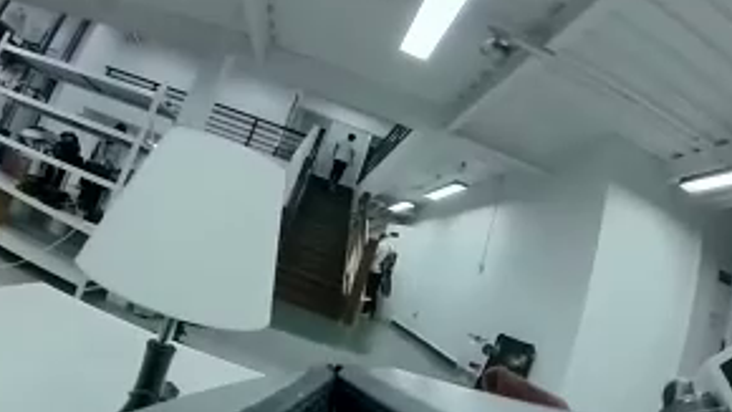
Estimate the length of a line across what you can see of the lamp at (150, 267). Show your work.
Real size ≈ 19.4 cm
Edge pixels: (76, 259), (272, 280)
Size in pixels = √((272 − 76)² + (280 − 259)²) = 197 px
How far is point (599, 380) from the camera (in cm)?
241.0
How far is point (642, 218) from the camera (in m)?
2.68
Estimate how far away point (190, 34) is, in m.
3.58
